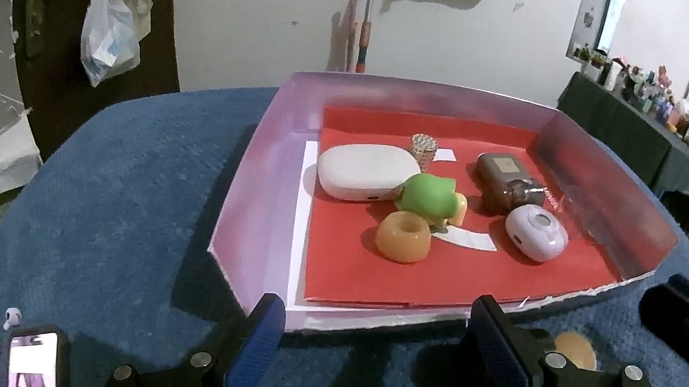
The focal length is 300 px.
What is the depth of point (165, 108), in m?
0.327
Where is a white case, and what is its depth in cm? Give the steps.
Location: (358, 172)
Edges: (317, 172), (419, 172)
Span in the image = 419 - 317 = 102 px
True span ≈ 7.8 cm
Distance from the camera = focal length × true span / span in the image = 300 × 7.8 / 102 = 22.9 cm
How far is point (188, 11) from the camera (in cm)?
79.2
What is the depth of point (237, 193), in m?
0.125
